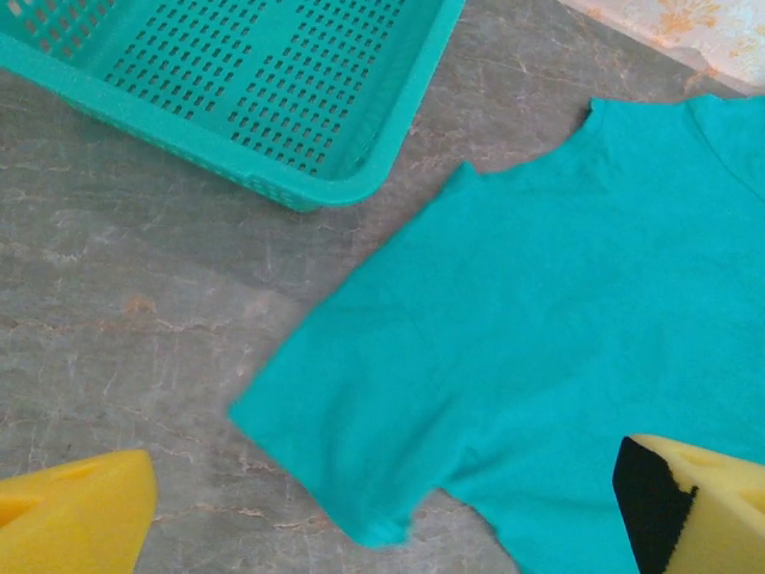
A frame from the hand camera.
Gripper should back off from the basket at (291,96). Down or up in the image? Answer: down
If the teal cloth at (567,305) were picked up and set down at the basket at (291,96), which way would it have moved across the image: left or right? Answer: left
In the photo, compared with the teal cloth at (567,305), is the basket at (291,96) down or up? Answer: up
